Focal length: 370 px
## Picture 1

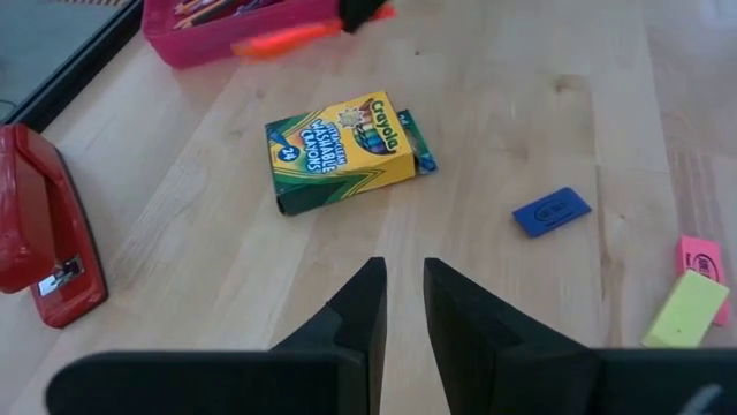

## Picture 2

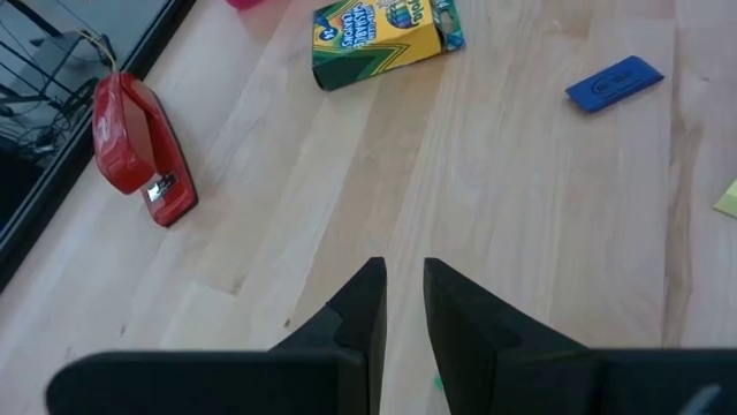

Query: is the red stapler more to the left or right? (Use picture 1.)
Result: Left
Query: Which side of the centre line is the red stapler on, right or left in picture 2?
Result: Left
